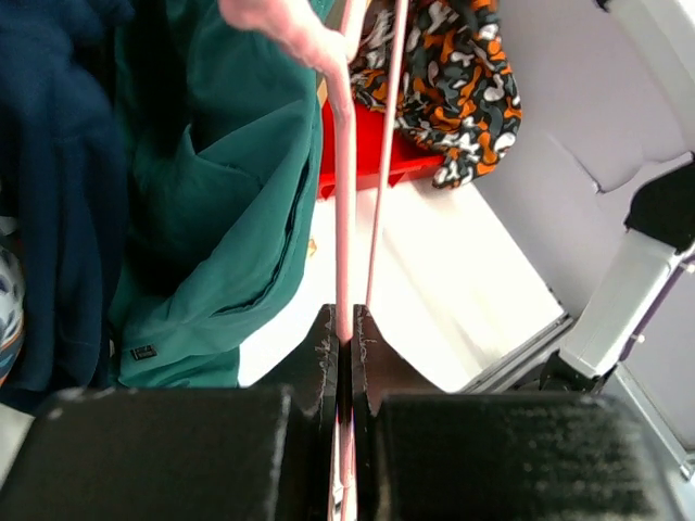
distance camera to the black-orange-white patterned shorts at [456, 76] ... 77.4 cm
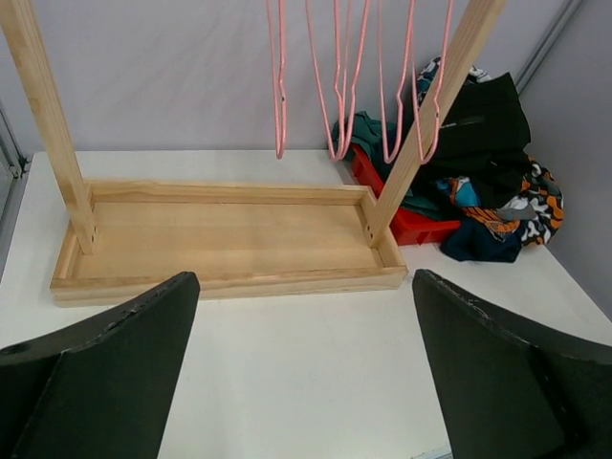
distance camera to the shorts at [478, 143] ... 77.9 cm
